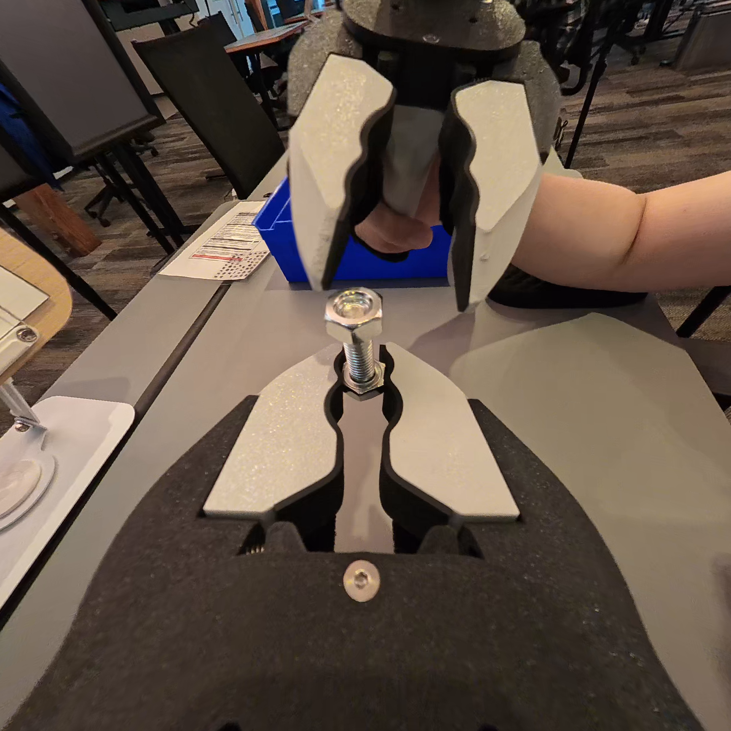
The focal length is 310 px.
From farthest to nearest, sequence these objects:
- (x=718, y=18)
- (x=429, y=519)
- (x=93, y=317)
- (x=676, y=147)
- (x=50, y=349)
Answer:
(x=718, y=18) → (x=676, y=147) → (x=93, y=317) → (x=50, y=349) → (x=429, y=519)

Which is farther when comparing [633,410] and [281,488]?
[633,410]

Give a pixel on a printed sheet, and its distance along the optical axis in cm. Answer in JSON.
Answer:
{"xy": [225, 249], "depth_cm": 58.5}

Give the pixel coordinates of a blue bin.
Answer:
[375, 265]

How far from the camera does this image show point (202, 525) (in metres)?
0.060

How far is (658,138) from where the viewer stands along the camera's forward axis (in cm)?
208.1

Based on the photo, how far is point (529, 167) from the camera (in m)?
0.097

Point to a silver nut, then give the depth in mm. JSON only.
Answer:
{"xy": [363, 382], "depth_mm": 112}

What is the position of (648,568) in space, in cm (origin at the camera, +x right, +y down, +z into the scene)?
(19.4, 13.9, 21.0)

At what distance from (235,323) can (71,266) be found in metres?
2.846

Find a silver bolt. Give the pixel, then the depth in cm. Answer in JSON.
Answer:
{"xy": [358, 356], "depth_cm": 10.0}

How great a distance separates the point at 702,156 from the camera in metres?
1.849

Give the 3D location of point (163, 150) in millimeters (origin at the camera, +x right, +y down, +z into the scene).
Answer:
(-2643, -2812, 4006)

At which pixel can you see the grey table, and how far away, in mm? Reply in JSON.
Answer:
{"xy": [237, 336], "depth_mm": 426}

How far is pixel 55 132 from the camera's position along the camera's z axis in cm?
58.6

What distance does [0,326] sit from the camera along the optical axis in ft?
0.822

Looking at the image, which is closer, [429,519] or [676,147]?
[429,519]

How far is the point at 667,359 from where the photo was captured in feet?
0.999

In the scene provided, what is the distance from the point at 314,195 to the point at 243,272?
0.483 meters

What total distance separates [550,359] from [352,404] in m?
0.216

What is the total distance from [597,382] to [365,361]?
30.1 centimetres

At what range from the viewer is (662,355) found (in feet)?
1.010
